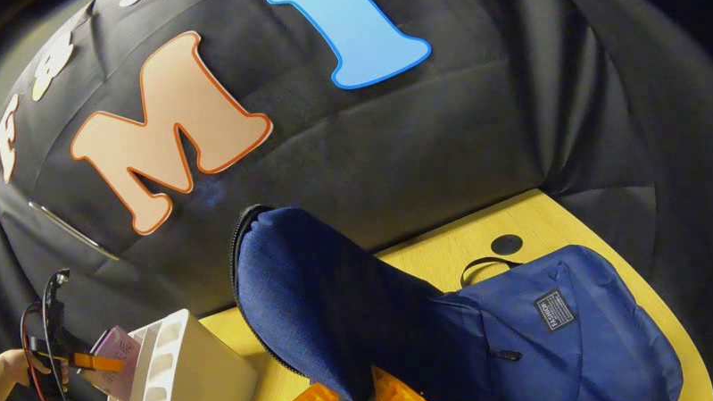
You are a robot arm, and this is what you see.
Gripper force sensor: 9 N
<question>For this image, determine the depth of the surface at x=492, y=124.</question>
<answer>436 mm.</answer>
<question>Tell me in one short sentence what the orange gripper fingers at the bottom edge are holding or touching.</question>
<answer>The orange fingers appear to be touching the blue fabric of the bag.</answer>
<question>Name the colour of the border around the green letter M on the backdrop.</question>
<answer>The M is peach, not green; its border is orange.</answer>
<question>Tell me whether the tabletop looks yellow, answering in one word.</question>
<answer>Yes</answer>
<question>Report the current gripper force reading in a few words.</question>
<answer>9 N</answer>
<question>Give the 3D distance separating the blue fabric schoolbag @ x=550, y=353 and the white plastic bookshelf @ x=193, y=380.</question>
<answer>448 mm.</answer>
